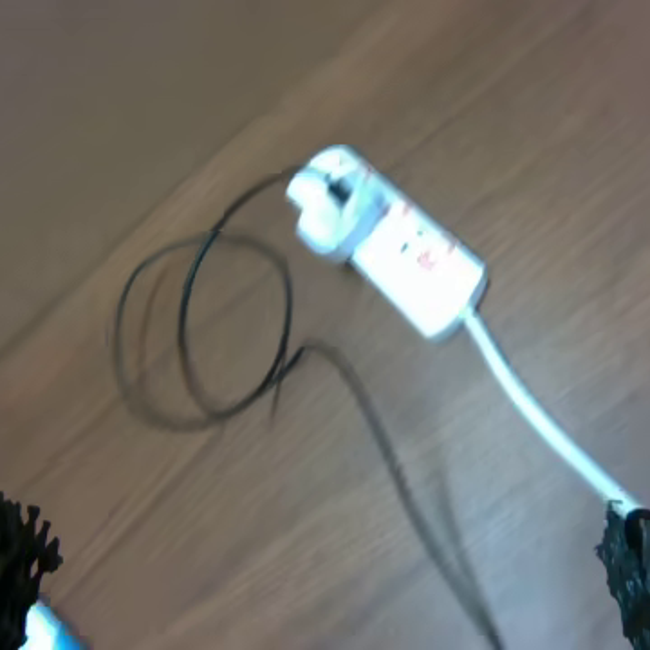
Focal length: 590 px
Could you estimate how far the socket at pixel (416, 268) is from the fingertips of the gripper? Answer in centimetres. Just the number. 38.2
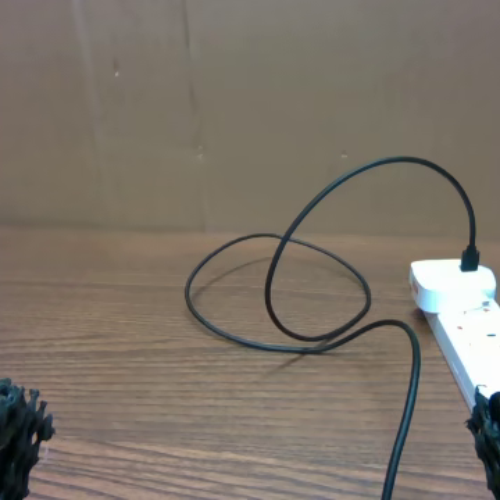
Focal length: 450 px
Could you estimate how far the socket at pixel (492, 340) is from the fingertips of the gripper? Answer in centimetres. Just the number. 33.1
